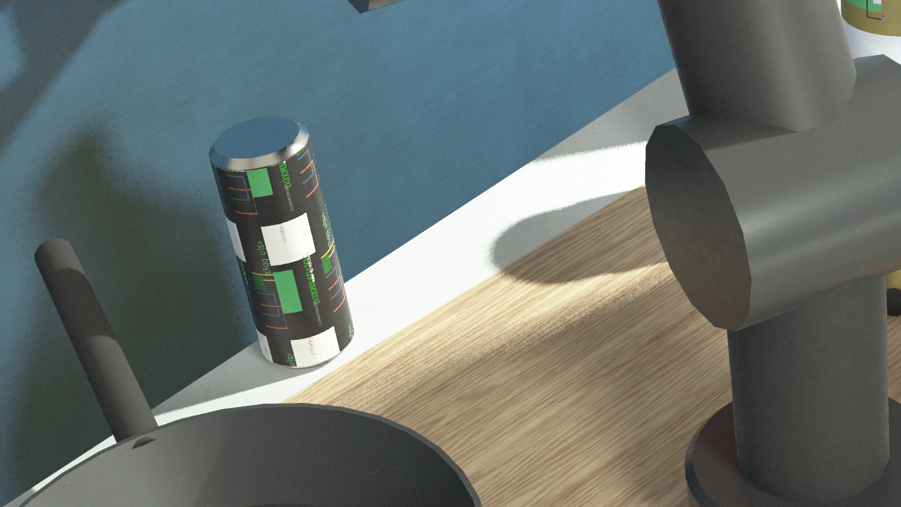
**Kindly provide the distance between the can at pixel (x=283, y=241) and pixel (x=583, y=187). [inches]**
9.4

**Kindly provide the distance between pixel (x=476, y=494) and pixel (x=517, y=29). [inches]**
29.0

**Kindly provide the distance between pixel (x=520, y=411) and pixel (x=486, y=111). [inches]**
23.4

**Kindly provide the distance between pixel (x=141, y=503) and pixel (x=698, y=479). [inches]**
10.6

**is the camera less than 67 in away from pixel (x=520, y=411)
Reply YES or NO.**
YES.

